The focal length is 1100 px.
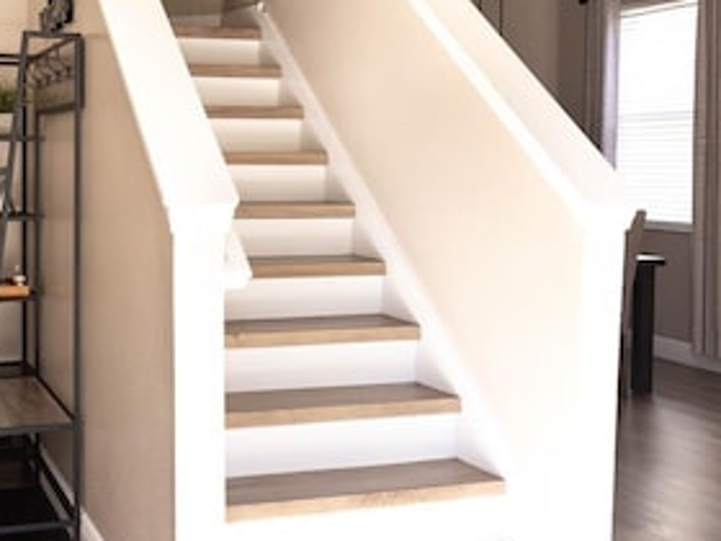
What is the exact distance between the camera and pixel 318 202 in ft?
13.6

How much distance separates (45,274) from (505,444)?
1.85 metres

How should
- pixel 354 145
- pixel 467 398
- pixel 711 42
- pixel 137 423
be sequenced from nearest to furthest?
pixel 137 423
pixel 467 398
pixel 354 145
pixel 711 42

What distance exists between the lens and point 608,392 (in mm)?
2859

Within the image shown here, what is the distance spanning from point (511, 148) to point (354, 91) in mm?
1090

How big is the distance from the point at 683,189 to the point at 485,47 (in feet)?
12.7

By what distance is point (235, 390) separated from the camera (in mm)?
3288

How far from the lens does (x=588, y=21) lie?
737 centimetres

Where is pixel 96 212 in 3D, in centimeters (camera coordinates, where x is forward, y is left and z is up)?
(324, 79, 17)

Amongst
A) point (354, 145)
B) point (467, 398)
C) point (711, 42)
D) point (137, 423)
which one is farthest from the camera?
point (711, 42)

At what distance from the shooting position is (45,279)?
4028 millimetres

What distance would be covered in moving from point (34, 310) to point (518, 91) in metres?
2.24

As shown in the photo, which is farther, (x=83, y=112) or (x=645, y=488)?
(x=645, y=488)

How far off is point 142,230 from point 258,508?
2.47 ft

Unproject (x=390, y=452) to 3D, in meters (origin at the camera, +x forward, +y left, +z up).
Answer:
(3.27, -0.08, -0.52)

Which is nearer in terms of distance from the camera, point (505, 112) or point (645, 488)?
point (505, 112)

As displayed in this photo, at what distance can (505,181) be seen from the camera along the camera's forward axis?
10.1 feet

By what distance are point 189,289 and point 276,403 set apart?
0.81m

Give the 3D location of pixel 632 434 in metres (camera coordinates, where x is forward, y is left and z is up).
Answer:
(5.18, -1.19, -0.71)

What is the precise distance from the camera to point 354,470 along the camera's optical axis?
125 inches

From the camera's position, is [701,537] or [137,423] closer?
[137,423]

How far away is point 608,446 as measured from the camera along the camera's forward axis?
9.45 feet

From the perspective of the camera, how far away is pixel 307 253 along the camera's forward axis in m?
3.92
